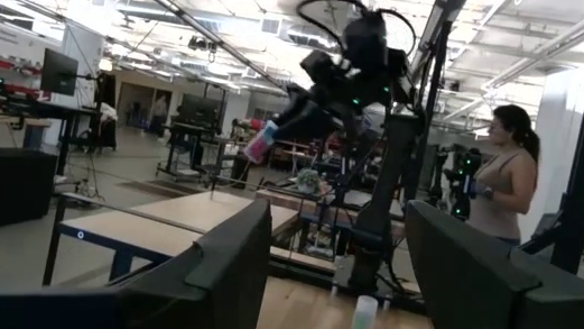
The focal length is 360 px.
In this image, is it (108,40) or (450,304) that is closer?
(450,304)

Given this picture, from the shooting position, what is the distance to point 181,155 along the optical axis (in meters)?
5.167

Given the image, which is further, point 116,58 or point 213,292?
point 116,58

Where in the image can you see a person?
[501,185]

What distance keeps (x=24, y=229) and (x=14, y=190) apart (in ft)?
0.983

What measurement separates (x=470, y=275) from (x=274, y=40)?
16.863 feet

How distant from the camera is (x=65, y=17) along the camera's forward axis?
4.687 m

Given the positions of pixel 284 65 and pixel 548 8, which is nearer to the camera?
pixel 548 8

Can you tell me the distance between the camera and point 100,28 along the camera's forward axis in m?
4.782

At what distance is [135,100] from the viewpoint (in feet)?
16.789

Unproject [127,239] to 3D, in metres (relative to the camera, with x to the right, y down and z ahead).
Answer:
(-0.177, 0.081, 0.402)

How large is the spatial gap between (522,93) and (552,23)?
1205 millimetres

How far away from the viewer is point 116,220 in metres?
0.460

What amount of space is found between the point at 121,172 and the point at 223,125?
4.583 feet

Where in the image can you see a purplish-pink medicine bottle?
[261, 144]

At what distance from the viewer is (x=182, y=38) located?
501.5 cm

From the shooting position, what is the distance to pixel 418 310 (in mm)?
705

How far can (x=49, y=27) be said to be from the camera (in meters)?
4.471

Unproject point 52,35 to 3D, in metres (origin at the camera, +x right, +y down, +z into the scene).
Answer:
(-2.919, -1.574, 4.515)
